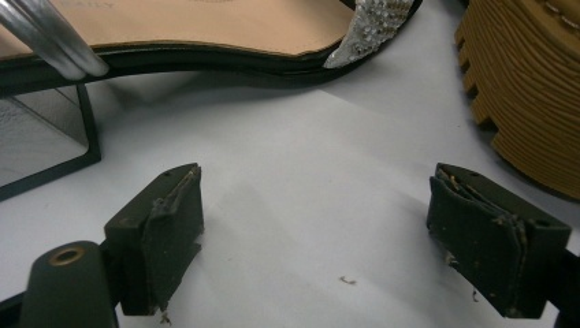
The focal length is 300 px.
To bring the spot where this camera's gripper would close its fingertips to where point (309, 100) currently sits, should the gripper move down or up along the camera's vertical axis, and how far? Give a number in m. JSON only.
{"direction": "up", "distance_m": 0.035}

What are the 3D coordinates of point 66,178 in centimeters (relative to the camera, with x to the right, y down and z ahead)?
(-8.6, 0.6, 11.4)

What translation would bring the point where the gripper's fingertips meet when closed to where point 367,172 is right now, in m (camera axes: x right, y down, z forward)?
(0.021, -0.003, 0.001)

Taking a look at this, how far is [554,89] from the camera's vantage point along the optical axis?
0.088 meters

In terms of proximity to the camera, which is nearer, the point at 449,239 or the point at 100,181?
the point at 449,239

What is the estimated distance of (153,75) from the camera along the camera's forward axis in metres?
0.145

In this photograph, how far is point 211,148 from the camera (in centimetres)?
12.1

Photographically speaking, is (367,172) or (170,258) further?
(367,172)

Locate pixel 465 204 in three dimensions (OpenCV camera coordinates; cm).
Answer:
(4.2, 1.0, 7.0)

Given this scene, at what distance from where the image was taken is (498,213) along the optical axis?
0.063 m

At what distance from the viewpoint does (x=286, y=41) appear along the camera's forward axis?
0.130m

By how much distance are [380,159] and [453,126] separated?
3.8cm

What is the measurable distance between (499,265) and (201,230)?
80mm

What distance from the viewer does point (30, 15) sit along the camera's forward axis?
71 millimetres

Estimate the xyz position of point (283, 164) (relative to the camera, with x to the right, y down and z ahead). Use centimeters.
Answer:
(-0.2, 0.0, 11.6)

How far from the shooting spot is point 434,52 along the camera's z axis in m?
0.153

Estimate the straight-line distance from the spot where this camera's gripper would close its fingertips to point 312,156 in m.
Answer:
0.011

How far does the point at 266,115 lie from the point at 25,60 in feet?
0.262

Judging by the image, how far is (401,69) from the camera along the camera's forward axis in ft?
0.480

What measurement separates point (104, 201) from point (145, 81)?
0.064 m

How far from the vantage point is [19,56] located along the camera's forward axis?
8.2cm

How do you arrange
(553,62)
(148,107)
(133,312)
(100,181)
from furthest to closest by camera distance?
(148,107), (100,181), (553,62), (133,312)

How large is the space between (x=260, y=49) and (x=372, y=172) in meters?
0.066

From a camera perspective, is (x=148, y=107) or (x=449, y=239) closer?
(x=449, y=239)

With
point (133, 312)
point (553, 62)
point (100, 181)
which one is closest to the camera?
point (133, 312)

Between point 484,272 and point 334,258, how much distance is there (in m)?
0.042

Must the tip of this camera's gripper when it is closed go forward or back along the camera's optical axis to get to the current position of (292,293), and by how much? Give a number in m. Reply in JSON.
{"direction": "back", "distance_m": 0.022}
